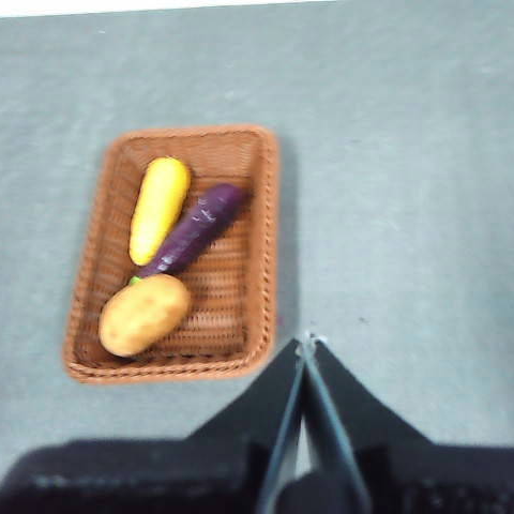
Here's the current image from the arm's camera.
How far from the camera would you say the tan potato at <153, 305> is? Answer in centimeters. Maybe 44.7 cm.
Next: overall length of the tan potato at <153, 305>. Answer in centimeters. That's around 8.7 cm.
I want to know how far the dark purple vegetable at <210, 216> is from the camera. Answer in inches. Around 20.0 in.
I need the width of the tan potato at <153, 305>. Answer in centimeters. About 5.6 cm across.
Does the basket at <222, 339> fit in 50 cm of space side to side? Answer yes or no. yes
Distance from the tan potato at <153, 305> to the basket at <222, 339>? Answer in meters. Straight line: 0.084 m.
